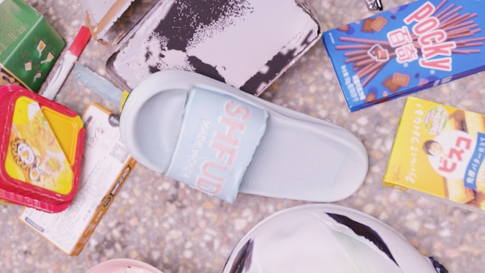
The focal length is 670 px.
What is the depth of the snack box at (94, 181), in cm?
72.8
